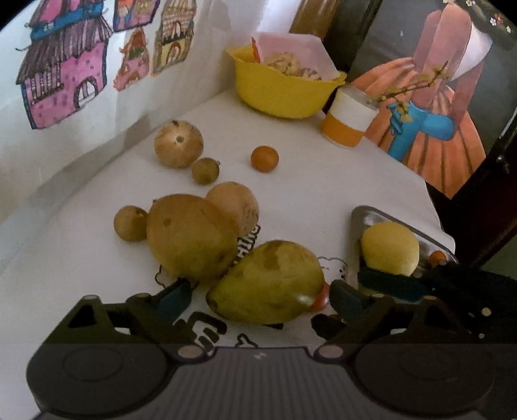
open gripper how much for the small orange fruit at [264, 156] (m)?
It measures about 0.032 m.

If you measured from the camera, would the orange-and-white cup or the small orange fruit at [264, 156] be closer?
The small orange fruit sits closer.

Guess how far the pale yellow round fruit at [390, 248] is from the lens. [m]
The depth is 0.203 m.

